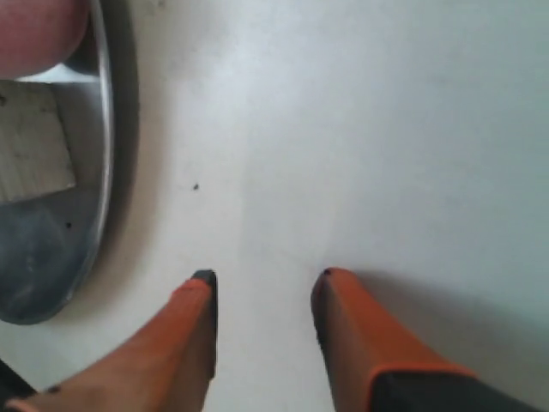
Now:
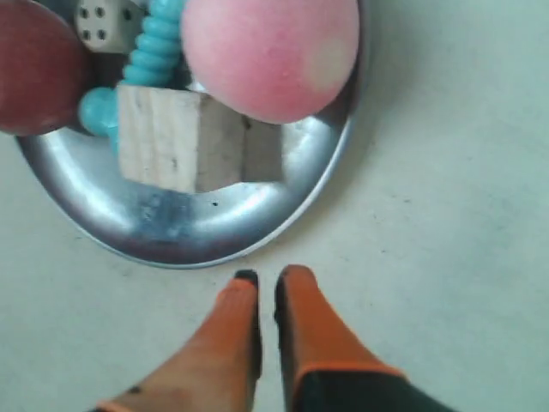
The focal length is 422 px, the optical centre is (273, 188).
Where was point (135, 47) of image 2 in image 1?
out of view
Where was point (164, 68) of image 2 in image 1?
out of view
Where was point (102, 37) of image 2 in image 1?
out of view
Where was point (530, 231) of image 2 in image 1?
out of view
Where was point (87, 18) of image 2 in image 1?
out of view
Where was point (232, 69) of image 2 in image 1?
out of view
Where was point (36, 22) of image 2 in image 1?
out of view
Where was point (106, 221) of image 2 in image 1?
out of view
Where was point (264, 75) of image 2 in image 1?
out of view
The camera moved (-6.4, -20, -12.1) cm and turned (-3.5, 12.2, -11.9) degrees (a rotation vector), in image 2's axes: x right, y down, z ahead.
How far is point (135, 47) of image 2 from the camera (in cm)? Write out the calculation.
Same point in image 1: out of view, so can't triangulate
Depth by eye ≈ 25.3 cm
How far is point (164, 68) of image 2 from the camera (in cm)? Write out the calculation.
Same point in image 1: out of view, so can't triangulate
Depth by eye ≈ 22.9 cm
